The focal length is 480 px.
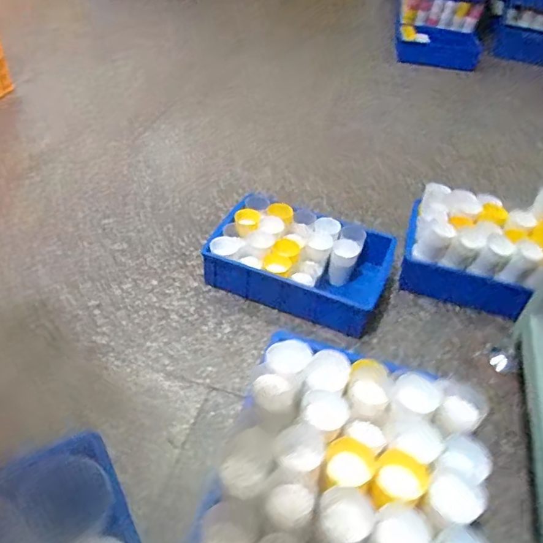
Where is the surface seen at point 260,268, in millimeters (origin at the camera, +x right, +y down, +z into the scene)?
(-24, -6, 1013)

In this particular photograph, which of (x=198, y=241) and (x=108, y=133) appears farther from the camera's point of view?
(x=108, y=133)

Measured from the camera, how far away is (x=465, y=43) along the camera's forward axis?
205.6cm

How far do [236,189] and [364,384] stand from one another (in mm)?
790

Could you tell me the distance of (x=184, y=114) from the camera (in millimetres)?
1697

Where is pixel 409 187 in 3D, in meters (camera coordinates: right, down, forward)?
(0.393, -0.239, 1.378)

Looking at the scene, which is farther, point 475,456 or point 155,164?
point 155,164

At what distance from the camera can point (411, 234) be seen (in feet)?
3.71

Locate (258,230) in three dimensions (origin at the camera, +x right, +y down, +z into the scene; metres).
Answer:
(-0.028, -0.092, 1.090)

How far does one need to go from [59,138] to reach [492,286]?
1318 mm

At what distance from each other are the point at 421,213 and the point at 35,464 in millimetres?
995

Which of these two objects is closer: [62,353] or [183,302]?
[62,353]

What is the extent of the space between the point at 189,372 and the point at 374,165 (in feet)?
2.92

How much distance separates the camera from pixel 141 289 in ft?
3.55

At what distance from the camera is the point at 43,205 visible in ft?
4.15

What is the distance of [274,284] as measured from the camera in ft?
3.35

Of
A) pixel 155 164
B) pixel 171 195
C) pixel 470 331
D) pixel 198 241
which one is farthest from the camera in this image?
pixel 155 164

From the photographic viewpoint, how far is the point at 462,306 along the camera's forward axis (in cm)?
106.5

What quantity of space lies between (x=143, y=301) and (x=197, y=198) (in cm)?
39.3

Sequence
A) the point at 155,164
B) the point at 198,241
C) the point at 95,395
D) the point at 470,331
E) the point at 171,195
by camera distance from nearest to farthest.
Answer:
the point at 95,395 → the point at 470,331 → the point at 198,241 → the point at 171,195 → the point at 155,164

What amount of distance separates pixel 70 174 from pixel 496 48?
1.80 metres

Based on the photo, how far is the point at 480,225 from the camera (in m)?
1.06

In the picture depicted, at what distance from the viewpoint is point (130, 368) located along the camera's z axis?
0.94 meters
